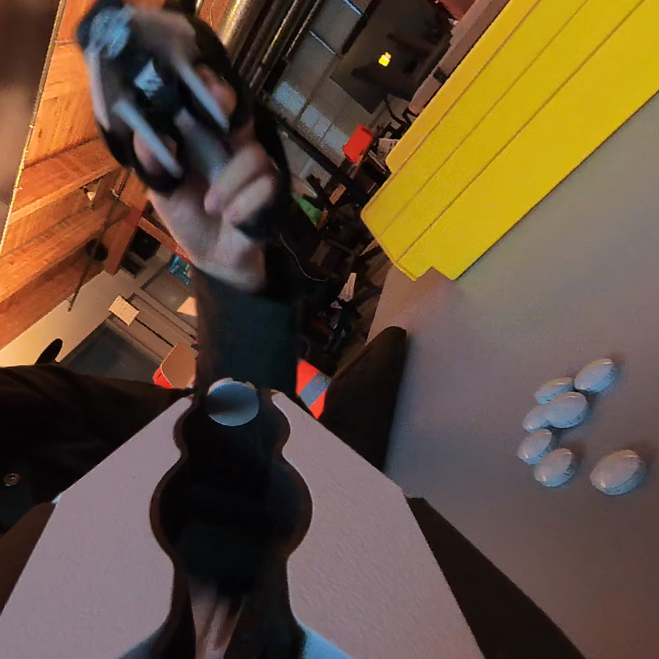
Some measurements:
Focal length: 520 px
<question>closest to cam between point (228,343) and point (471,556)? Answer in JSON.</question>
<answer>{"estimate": "point (471,556)"}</answer>
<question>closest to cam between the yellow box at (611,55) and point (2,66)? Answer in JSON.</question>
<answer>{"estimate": "yellow box at (611,55)"}</answer>
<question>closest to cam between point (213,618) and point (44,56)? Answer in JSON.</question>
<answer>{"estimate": "point (213,618)"}</answer>
